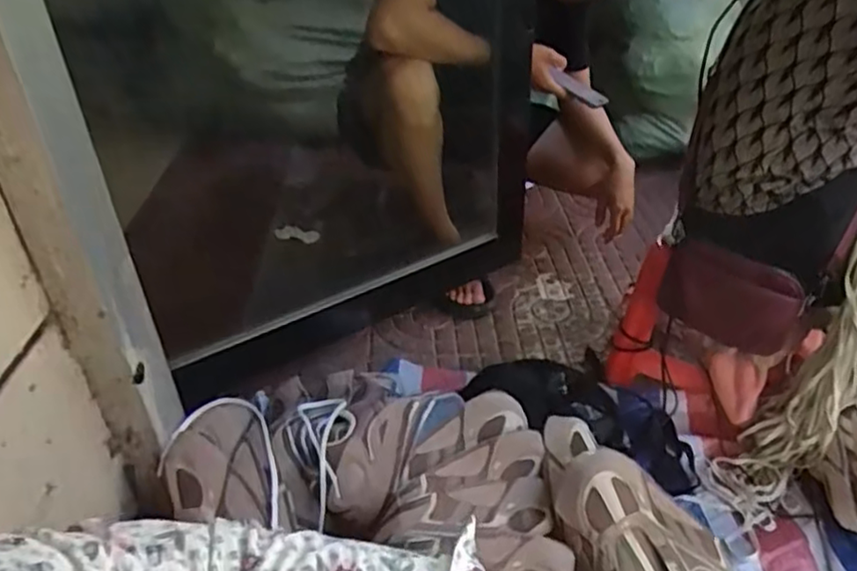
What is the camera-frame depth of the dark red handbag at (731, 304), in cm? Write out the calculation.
Edge pixels: (663, 274), (799, 324)
Real size parallel to the image plane ≈ 20.9 cm
Apparent size = √((799 - 663)² + (324 - 274)²) = 145 px
Focal length ≈ 650 px
Distance = focal length × real size / apparent size = 650 × 20.9 / 145 = 93.7 cm
